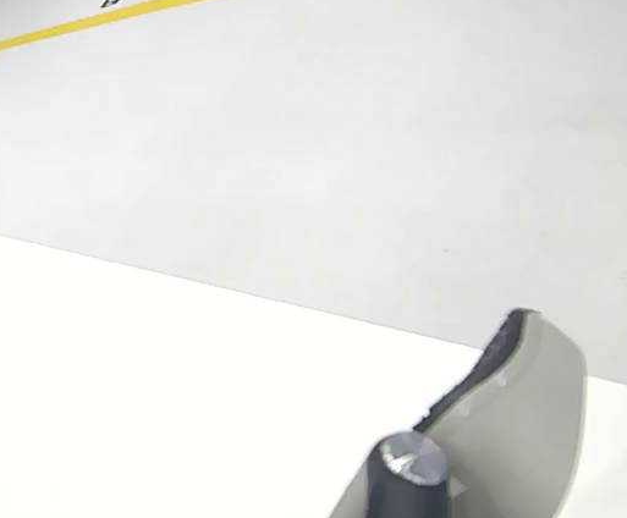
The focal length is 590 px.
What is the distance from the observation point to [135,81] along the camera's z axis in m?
1.896

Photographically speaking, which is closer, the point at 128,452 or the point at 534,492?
the point at 534,492

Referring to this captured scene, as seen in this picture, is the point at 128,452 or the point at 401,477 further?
the point at 128,452

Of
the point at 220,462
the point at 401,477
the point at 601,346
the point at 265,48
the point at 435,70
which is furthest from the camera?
the point at 265,48

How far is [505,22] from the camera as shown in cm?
145.7

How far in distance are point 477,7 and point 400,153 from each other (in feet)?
1.526

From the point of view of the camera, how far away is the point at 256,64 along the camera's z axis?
1.713 metres

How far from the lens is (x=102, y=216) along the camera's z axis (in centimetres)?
151.9

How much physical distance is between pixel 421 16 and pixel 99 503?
1516 mm

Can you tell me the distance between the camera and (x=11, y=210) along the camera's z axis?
1.668m

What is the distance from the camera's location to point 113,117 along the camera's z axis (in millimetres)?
1804

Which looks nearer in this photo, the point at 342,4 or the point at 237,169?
the point at 237,169

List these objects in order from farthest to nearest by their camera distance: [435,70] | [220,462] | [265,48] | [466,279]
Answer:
[265,48], [435,70], [466,279], [220,462]

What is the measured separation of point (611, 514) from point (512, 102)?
115.0 cm

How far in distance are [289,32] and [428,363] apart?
1602mm

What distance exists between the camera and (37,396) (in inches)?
15.33

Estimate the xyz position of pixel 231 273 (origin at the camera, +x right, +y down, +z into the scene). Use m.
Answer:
(-0.172, 0.022, 1.263)

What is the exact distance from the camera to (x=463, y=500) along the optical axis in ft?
0.277

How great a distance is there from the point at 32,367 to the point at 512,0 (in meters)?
1.433

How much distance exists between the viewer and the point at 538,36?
1.393 meters

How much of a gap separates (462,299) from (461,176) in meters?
0.278

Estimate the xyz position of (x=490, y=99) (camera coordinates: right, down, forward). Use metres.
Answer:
(0.344, -0.326, 1.328)

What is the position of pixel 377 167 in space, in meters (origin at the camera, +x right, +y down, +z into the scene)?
(0.124, -0.196, 1.315)
